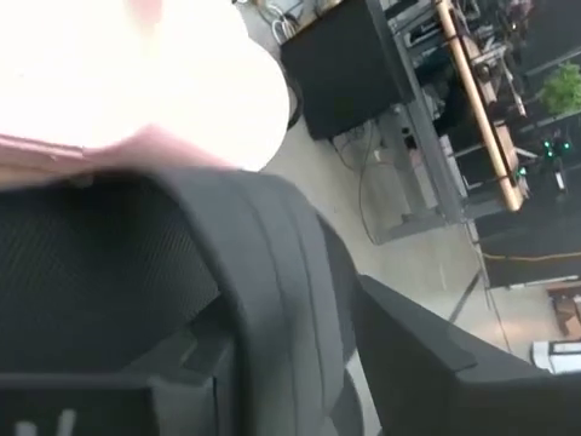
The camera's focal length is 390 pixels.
Estimate depth: the spot at (498, 314). A rough figure will do. Answer: around 13 feet
How far does the spot at (548, 113) lie from the point of view of this shot? A rough figure will do. Answer: around 7 feet
Going by depth from the camera, is the spot at (414, 109) the nearer one relative to the spot at (303, 36)? Reply YES or NO. Answer: NO
Camera-wise, the spot at (162, 59) or the spot at (235, 23), which is closer? Answer: the spot at (162, 59)
